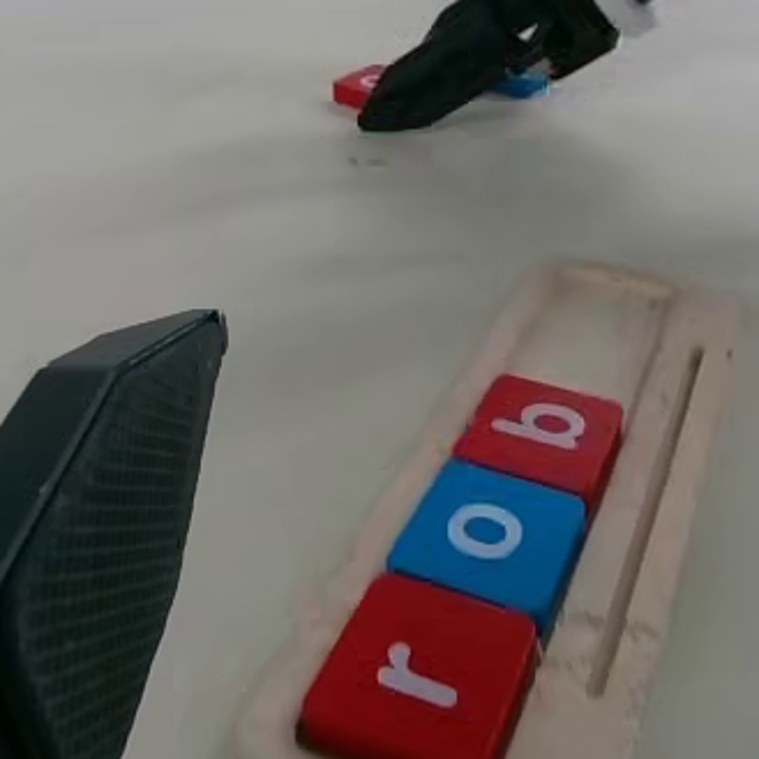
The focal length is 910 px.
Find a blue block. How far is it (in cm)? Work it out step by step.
Position in the image: (497, 538)
Edges: (418, 506), (570, 571)
Apparent size = √((570 − 418)² + (571 − 506)²) = 165 px
Physical size ≈ 3.3 cm
Distance = focal length × physical size / apparent size = 910 × 3.3 / 165 = 18.2 cm
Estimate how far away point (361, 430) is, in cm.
22.5
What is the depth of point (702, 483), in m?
0.211
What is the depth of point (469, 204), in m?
0.326
